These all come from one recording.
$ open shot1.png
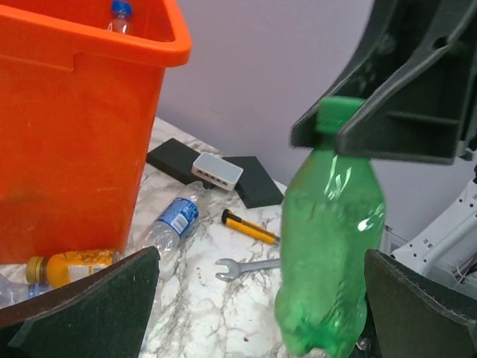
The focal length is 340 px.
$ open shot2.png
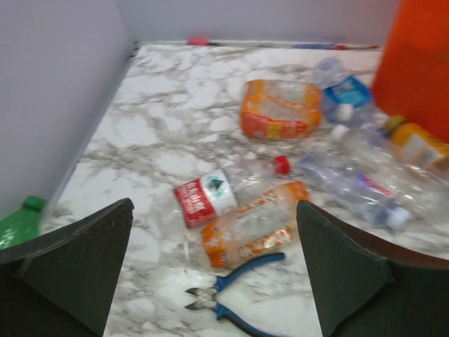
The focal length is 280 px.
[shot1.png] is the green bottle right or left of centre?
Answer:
Right.
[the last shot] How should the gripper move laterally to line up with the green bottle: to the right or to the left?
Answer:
Left.
